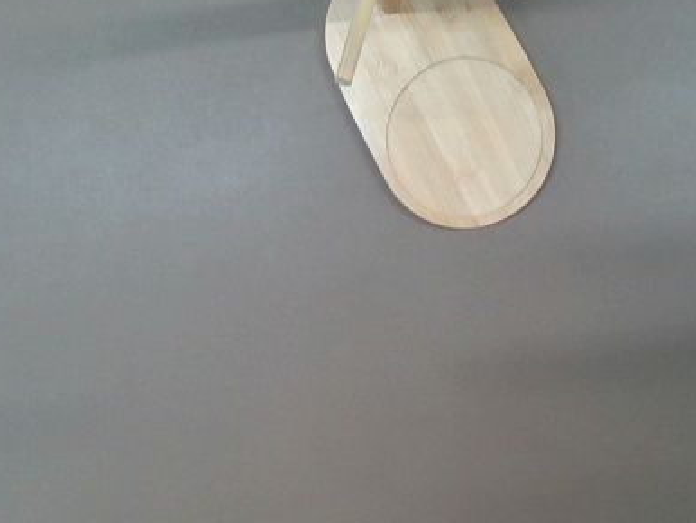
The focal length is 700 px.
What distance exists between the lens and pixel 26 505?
2.018 ft

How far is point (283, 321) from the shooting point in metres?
0.578

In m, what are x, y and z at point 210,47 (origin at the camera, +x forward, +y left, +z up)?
(0.563, 0.105, 0.163)

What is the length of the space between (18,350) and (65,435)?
0.269 feet

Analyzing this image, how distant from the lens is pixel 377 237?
56.5 cm

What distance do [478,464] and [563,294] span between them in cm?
16.0

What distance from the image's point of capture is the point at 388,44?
54.1 cm

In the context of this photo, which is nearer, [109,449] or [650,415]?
[650,415]

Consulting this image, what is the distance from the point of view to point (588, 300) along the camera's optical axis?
0.555m

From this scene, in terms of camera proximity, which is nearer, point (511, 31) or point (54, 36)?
point (511, 31)

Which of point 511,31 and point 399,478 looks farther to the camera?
point 399,478

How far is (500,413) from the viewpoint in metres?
0.570

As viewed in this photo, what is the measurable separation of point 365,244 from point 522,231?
125 millimetres

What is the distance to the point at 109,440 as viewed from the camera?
0.602 meters

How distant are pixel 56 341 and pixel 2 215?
4.37 inches

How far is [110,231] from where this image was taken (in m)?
0.584

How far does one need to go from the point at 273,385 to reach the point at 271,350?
0.029 m

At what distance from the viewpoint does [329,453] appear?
58.6cm

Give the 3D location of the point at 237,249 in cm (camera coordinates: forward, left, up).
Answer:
(57.6, 8.9, 0.8)

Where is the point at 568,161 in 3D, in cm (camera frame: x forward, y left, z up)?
(54.6, -17.3, 7.8)

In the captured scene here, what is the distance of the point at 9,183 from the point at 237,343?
0.223 metres
